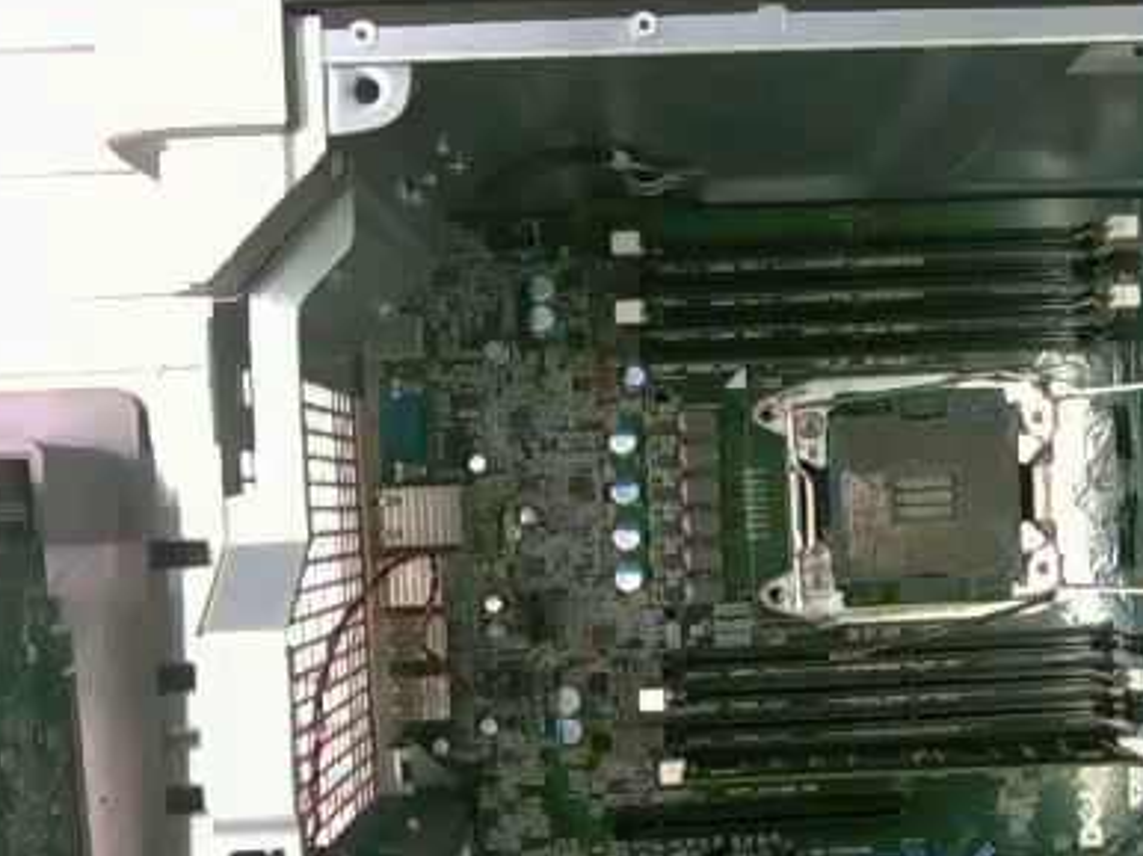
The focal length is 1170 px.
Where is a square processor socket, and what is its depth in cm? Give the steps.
Location: (925, 463)
Edges: (922, 392), (922, 599)
Size in the image = 599 - 392 = 207 px
Actual size ≈ 6.4 cm
Depth = focal length · actual size / size in the image = 1170 · 6.4 / 207 = 36.2 cm
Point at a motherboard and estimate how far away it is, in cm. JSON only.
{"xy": [910, 546], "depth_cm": 35.8}
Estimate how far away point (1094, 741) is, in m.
0.355
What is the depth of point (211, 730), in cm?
20.7
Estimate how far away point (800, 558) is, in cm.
35.6
